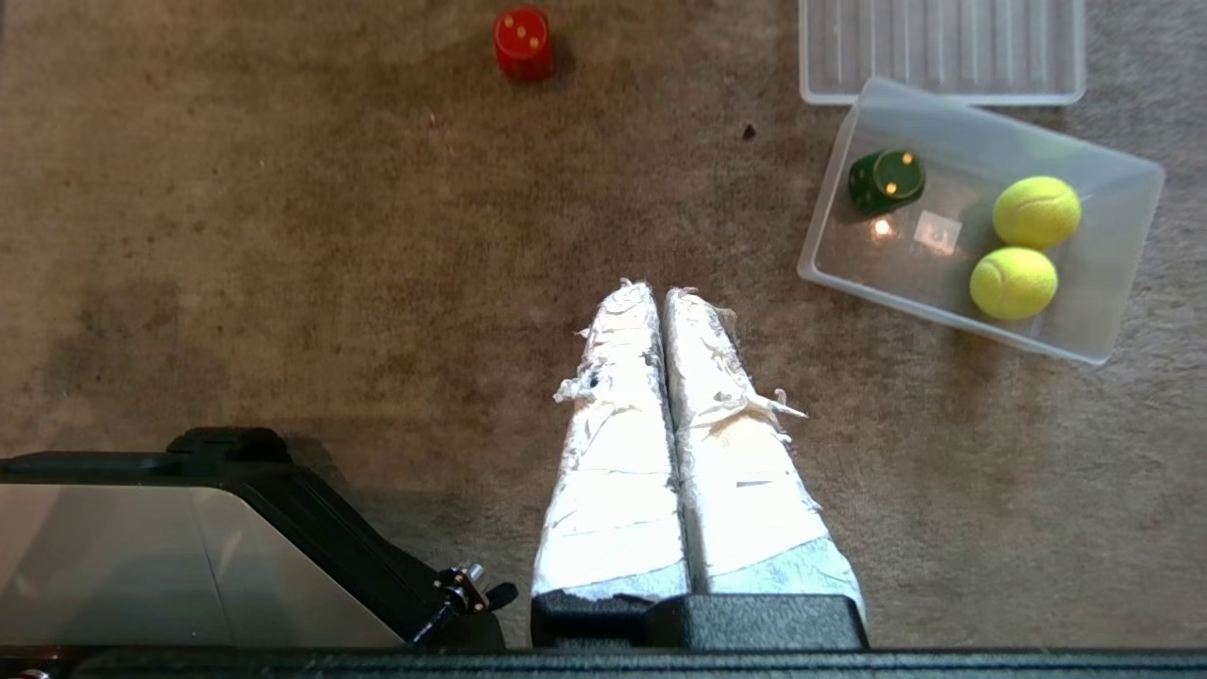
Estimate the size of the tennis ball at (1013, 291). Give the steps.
True size ~ 6.4 cm
Edge pixels: (1013, 247), (1013, 320)
Size in the image = 320 - 247 = 73 px
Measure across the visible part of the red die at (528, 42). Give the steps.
True size ~ 5.1 cm
Edge pixels: (495, 46), (551, 41)
Size in the image = sqrt((551 - 495)**2 + (46 - 41)**2) = 56 px
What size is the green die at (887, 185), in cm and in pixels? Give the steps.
True size ~ 5.1 cm
Edge pixels: (877, 153), (895, 208)
Size in the image = sqrt((895 - 877)**2 + (208 - 153)**2) = 58 px
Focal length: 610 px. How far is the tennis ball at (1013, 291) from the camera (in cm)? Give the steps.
Distance from the camera = focal length * true size / size in the image = 610 * 6.4 / 73 = 53.5 cm
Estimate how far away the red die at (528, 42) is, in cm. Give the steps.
Distance from the camera = focal length * true size / size in the image = 610 * 5.1 / 56 = 55.6 cm
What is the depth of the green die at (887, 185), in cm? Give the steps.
Distance from the camera = focal length * true size / size in the image = 610 * 5.1 / 58 = 53.6 cm
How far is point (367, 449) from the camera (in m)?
0.586
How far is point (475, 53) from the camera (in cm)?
59.1
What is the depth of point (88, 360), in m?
0.593
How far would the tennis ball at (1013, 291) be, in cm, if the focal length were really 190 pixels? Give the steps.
Distance from the camera = focal length * true size / size in the image = 190 * 6.4 / 73 = 16.7 cm
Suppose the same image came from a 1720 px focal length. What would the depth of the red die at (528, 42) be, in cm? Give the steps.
Distance from the camera = focal length * true size / size in the image = 1720 * 5.1 / 56 = 156.6 cm
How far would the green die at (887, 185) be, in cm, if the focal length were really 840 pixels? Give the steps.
Distance from the camera = focal length * true size / size in the image = 840 * 5.1 / 58 = 73.9 cm
